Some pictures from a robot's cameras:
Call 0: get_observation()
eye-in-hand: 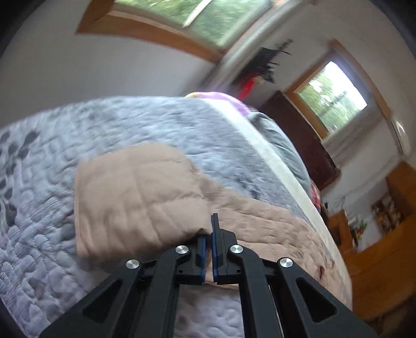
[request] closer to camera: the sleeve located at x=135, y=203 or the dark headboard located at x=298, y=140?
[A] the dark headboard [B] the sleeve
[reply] [B] the sleeve
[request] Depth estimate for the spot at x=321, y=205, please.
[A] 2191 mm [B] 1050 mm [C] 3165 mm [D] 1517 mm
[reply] [A] 2191 mm
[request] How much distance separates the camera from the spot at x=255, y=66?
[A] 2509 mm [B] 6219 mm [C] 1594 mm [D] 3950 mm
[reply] [C] 1594 mm
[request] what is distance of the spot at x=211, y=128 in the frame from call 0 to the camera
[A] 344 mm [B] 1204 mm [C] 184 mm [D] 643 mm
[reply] [A] 344 mm
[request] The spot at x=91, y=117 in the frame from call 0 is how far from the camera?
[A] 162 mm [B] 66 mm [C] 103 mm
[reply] [A] 162 mm
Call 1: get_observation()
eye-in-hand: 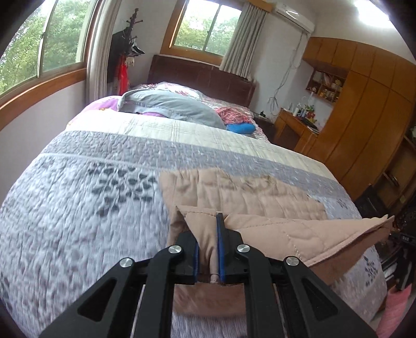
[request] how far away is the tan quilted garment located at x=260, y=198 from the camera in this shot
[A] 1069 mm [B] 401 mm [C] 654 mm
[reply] [B] 401 mm
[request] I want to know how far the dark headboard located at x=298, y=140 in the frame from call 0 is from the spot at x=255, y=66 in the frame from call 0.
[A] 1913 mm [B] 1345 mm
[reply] [B] 1345 mm
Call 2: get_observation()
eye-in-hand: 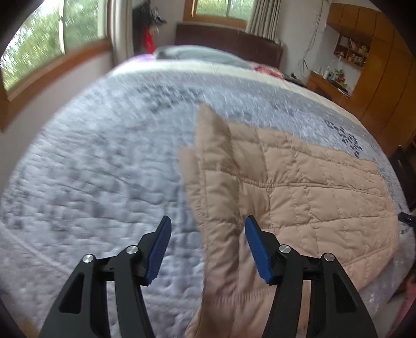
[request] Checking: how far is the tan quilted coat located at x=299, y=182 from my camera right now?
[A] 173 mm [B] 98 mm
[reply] [A] 173 mm
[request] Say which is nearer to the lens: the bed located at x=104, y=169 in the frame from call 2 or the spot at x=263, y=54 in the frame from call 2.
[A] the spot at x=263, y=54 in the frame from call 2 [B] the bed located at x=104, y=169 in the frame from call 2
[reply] [B] the bed located at x=104, y=169 in the frame from call 2
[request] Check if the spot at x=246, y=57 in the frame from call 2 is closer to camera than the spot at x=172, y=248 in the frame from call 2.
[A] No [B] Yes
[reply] [A] No
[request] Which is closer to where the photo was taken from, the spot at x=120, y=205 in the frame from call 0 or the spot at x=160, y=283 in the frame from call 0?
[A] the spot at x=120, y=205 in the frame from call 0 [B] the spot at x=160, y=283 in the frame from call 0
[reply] [B] the spot at x=160, y=283 in the frame from call 0
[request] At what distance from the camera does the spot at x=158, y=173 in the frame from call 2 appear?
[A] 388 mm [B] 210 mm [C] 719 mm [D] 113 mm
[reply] [B] 210 mm
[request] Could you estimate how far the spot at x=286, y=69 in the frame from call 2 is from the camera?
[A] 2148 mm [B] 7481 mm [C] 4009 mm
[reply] [A] 2148 mm
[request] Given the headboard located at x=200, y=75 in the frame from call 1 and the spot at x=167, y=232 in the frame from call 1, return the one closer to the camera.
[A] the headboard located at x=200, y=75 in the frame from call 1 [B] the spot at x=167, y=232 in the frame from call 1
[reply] [B] the spot at x=167, y=232 in the frame from call 1
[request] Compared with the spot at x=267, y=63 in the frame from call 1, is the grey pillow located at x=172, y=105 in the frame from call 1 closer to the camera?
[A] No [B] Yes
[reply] [B] Yes
